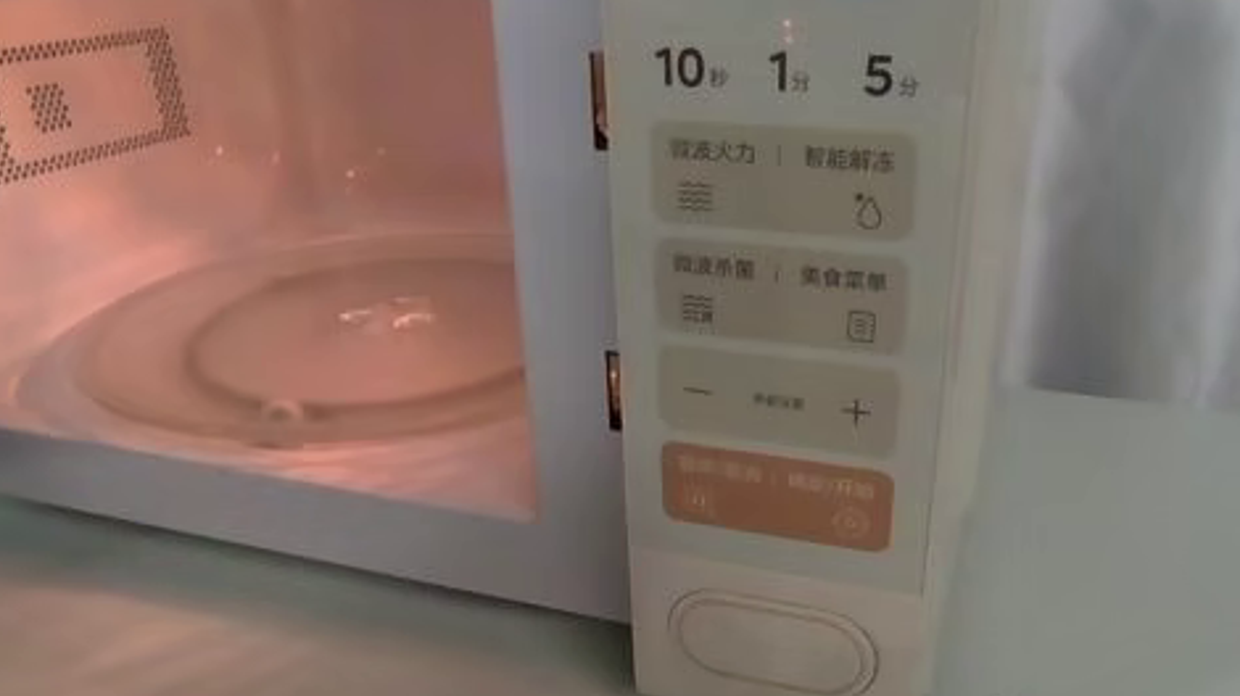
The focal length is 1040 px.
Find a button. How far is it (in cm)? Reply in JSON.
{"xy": [740, 636], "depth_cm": 27.9}
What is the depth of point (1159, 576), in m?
0.377
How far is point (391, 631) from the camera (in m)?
0.345
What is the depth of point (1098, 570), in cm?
38.0
